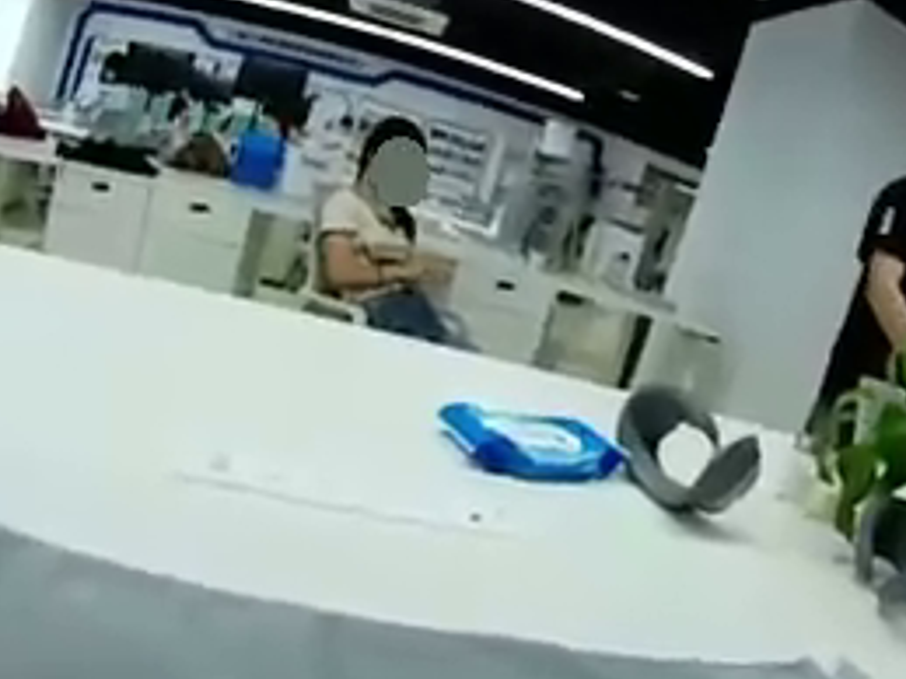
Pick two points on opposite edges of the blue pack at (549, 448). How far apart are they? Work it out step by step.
Physical span ≈ 18.0 cm
Opposite edges: (449, 434), (619, 459)
Span in the image = √((619 − 449)² + (459 − 434)²) = 172 px
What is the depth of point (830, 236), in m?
3.092
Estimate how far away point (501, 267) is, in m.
2.838
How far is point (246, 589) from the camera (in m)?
0.380
